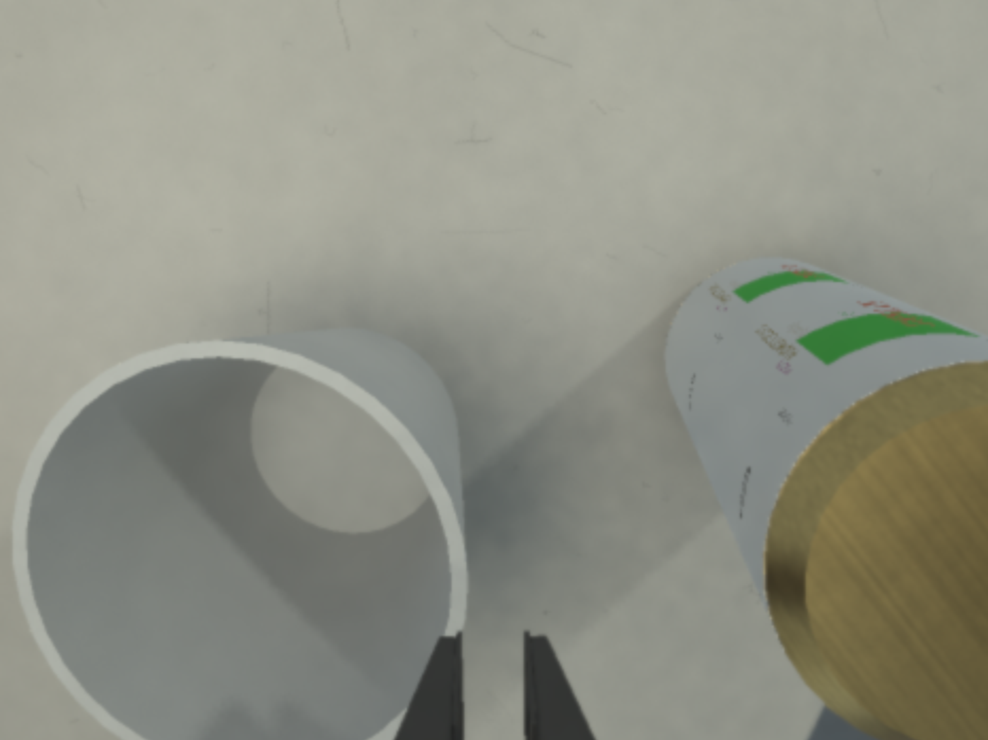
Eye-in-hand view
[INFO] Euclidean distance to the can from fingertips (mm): 61
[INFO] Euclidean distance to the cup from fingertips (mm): 128
